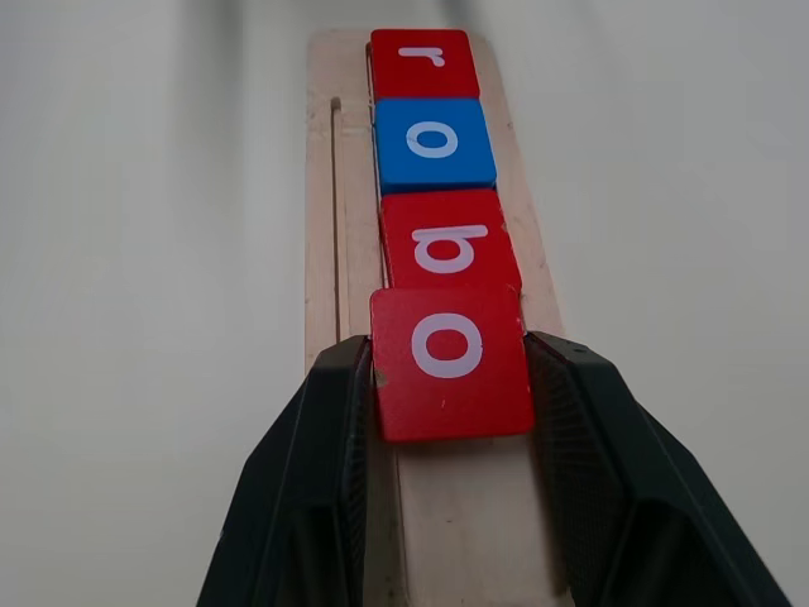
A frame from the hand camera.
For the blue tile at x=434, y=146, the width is 0.03 m.
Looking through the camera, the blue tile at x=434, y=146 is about 0.14 m away.
